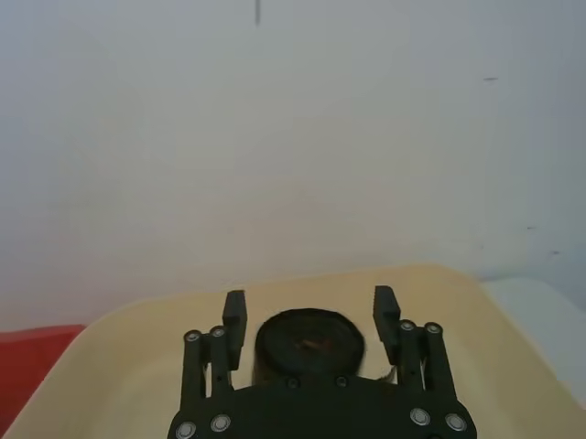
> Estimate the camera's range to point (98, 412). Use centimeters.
The camera is 31.5cm from point (98, 412).
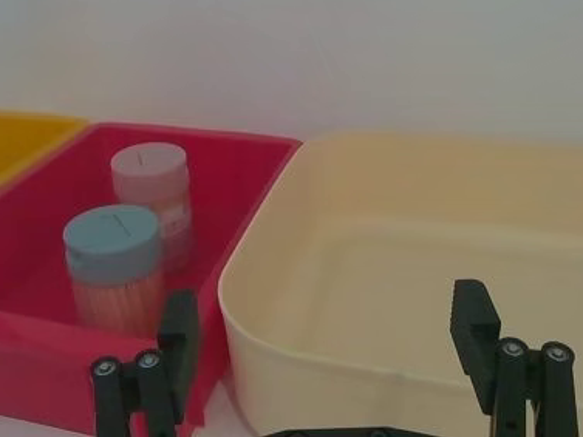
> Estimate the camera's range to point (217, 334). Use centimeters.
The camera is 30.7cm from point (217, 334).
